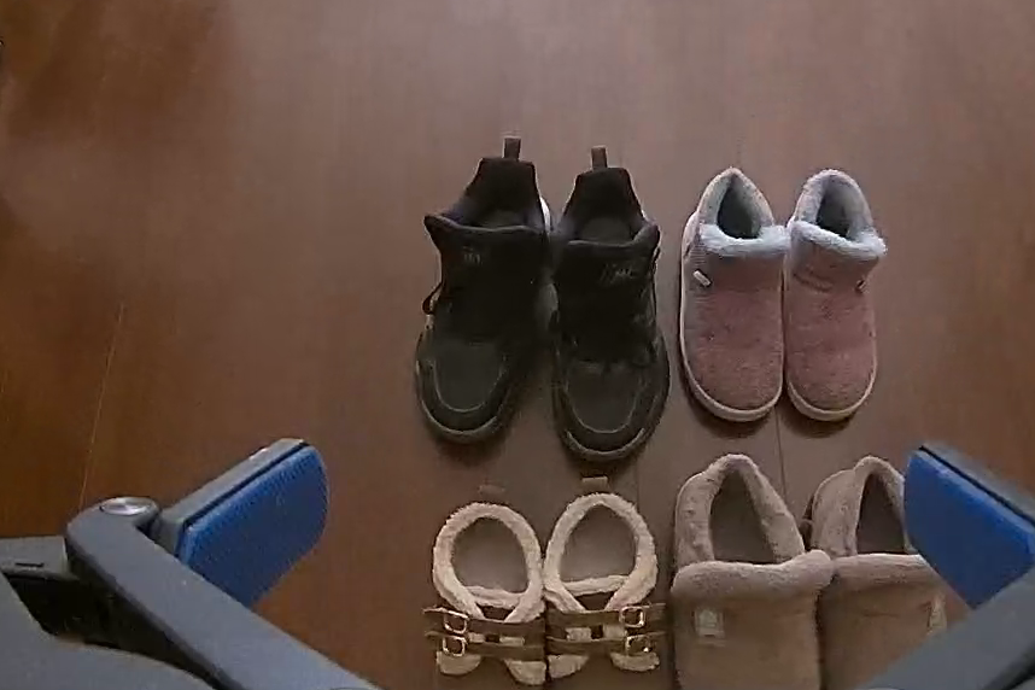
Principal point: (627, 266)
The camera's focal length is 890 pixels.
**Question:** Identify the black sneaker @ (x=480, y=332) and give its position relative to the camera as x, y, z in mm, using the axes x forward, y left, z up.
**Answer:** (851, 131, -89)

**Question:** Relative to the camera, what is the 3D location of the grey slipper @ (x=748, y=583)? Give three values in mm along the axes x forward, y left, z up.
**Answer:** (675, -105, -276)

